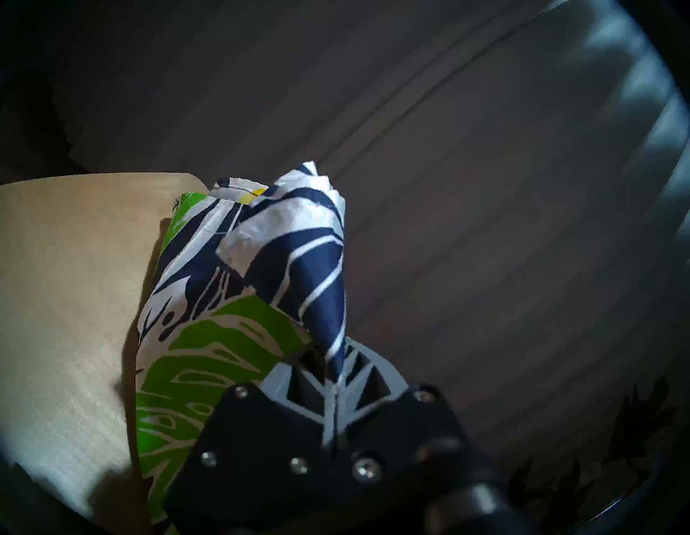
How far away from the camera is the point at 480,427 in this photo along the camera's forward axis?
1.052m

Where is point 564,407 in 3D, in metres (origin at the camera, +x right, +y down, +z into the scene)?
(1.014, 0.639, 0.972)

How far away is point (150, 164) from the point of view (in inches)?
37.25

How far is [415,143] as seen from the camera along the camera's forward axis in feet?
2.688

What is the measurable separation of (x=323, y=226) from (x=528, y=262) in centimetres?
100.7

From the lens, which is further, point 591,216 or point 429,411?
point 591,216

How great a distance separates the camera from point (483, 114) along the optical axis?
766mm

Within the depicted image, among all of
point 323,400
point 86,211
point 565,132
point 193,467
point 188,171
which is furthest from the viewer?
point 188,171

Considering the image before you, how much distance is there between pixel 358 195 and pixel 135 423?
842 millimetres

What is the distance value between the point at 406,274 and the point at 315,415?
902mm

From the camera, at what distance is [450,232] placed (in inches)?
34.64

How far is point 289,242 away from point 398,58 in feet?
3.083

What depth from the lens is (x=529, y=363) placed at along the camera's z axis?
3.081 feet

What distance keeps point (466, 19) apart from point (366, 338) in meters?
1.182

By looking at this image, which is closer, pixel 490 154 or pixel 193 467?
pixel 193 467

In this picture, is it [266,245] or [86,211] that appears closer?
[266,245]

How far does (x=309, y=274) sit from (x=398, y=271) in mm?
878

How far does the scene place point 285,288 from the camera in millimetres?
95

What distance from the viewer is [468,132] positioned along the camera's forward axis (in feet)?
2.587

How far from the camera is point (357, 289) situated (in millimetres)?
982

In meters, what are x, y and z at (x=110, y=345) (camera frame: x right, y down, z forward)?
(-0.167, 0.058, 0.165)

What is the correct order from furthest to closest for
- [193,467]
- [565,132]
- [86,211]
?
[565,132] → [86,211] → [193,467]

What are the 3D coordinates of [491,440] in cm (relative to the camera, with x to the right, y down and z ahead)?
(69.9, 80.2, 106.4)
